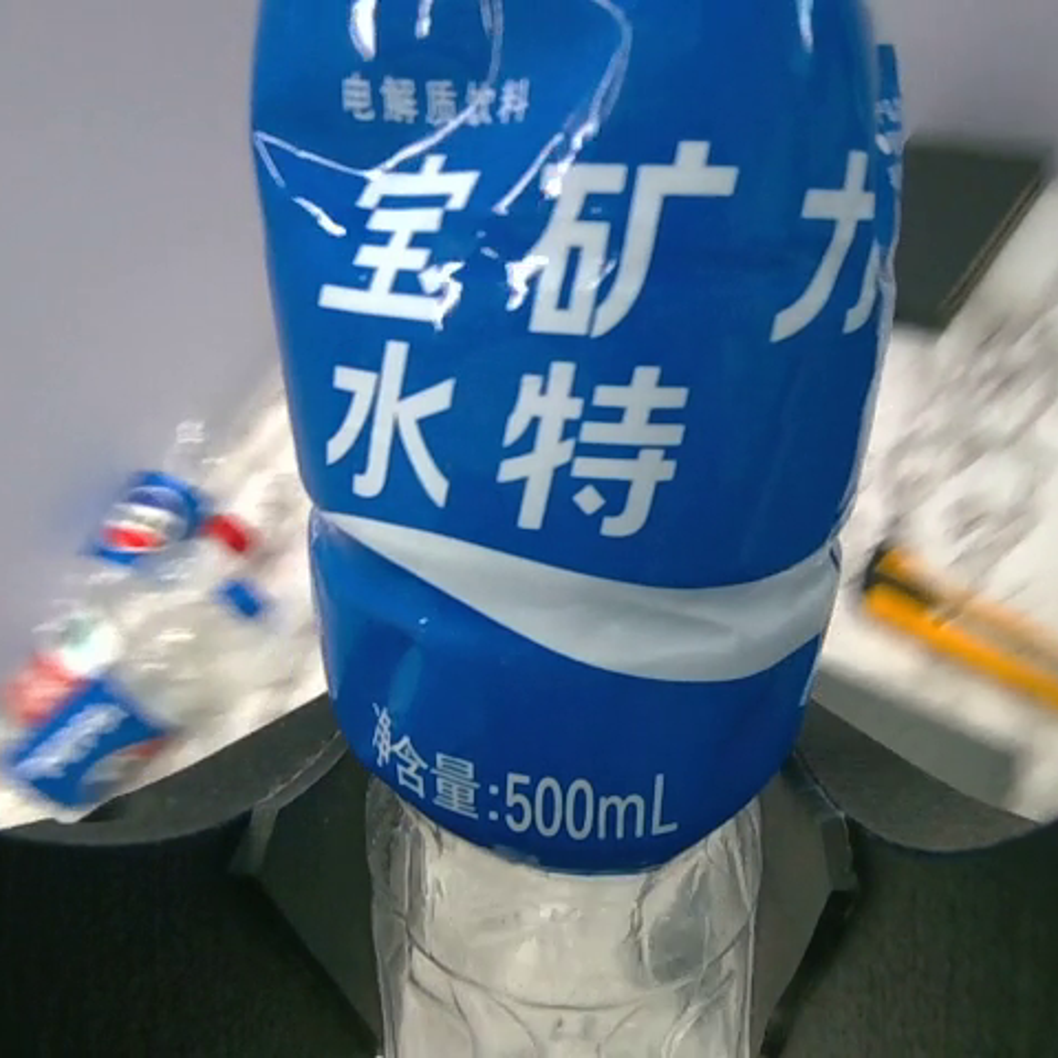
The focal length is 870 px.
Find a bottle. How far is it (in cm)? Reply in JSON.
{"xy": [583, 236], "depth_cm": 5.9}
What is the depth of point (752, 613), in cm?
6.9
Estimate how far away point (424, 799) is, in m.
0.07
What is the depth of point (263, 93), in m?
0.07
